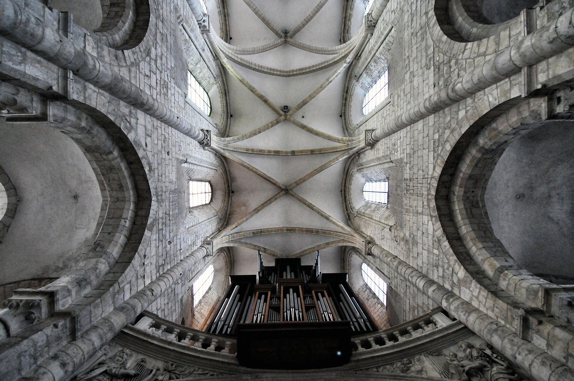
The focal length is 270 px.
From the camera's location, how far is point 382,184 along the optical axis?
11.9 meters

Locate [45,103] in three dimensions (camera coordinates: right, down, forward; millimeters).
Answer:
(-3831, -1377, 4258)

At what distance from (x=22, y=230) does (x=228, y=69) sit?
10.1m

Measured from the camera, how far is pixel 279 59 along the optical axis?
14727 mm

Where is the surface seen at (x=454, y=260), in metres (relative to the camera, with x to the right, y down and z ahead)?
(3.76, 1.58, 6.05)

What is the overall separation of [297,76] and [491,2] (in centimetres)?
903

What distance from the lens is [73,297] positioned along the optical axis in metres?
4.84

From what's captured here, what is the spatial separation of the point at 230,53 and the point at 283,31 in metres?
3.63

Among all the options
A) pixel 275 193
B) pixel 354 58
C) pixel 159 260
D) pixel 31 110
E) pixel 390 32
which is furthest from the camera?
pixel 275 193

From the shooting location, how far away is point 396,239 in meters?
8.78

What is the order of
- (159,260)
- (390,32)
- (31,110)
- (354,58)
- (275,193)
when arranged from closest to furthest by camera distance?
(31,110) → (159,260) → (390,32) → (354,58) → (275,193)

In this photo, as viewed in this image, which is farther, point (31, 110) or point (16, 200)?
point (16, 200)

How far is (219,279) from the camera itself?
47.8 ft

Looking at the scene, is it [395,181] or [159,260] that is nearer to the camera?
[159,260]

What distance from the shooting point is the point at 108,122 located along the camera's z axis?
5.45 meters

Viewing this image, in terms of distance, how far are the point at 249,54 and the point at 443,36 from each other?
32.1 ft

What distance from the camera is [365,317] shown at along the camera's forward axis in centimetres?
902

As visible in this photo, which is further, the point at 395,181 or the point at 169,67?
the point at 395,181

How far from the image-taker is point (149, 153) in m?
6.67

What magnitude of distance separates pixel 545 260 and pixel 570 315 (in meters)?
4.99

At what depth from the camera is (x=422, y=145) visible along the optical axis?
7.16 metres

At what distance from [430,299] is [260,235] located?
8.88 meters

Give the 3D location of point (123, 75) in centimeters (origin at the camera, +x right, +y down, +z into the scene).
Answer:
(-339, -238, 557)
